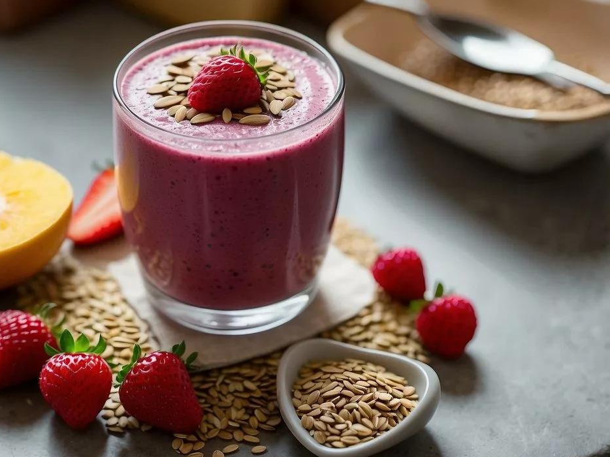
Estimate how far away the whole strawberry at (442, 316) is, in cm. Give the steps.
Edges: (462, 296), (428, 351)
Physical span ≈ 2.5 cm
Span in the image = √((462 − 428)² + (351 − 296)²) = 65 px
Focal length ≈ 1570 px
Distance from the camera = focal length × physical span ÷ span in the image = 1570 × 2.5 ÷ 65 = 60.4 cm
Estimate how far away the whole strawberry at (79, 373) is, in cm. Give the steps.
Edges: (80, 333), (80, 429)
Physical span ≈ 3.5 cm
Span in the image = 429 − 333 = 96 px
Distance from the camera = focal length × physical span ÷ span in the image = 1570 × 3.5 ÷ 96 = 57.2 cm
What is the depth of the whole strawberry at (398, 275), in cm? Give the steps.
Edges: (402, 247), (402, 302)
Physical span ≈ 2.2 cm
Span in the image = 302 − 247 = 55 px
Distance from the camera = focal length × physical span ÷ span in the image = 1570 × 2.2 ÷ 55 = 62.8 cm
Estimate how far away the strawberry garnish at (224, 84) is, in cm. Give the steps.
Edges: (188, 101), (260, 76)
Physical span ≈ 2.7 cm
Span in the image = √((260 − 188)² + (101 − 76)²) = 76 px
Distance from the camera = focal length × physical span ÷ span in the image = 1570 × 2.7 ÷ 76 = 55.8 cm
